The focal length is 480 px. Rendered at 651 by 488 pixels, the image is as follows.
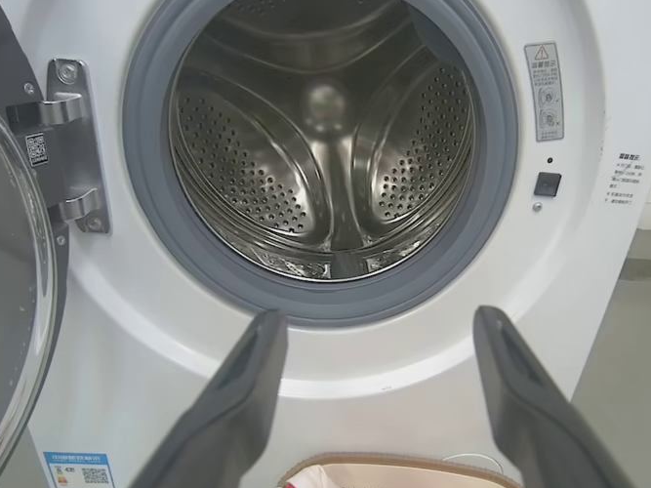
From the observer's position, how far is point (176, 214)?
429 mm

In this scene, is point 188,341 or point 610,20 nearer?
point 610,20

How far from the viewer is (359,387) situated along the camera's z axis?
48.4 cm

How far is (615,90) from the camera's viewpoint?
0.347 m

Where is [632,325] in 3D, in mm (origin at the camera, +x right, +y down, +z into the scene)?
(794, 209, 1126)

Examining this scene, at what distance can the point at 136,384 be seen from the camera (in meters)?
0.477

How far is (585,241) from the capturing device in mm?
400

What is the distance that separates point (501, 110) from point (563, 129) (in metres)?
0.057

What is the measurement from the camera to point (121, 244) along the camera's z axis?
0.438m

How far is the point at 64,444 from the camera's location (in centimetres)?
50.9

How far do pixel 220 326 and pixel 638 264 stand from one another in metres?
1.323

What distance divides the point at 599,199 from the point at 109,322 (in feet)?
1.473

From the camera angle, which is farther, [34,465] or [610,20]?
[34,465]

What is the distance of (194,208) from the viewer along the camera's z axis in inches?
17.32

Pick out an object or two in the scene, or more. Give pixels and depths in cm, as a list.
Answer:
- white washing machine [632, 21]: 32.4 cm

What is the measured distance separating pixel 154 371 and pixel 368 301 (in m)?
0.219

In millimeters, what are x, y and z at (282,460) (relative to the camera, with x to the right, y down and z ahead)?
(-49, 250, 536)
